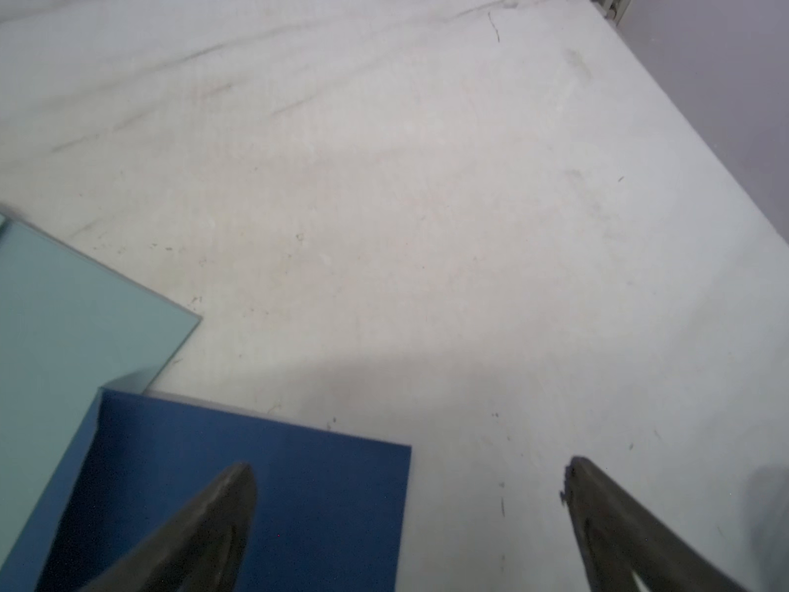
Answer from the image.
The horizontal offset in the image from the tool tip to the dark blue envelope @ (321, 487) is 0.029 metres left.
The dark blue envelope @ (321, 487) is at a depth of 0.112 metres.
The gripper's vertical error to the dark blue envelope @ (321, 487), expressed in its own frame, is 0.018 metres down.
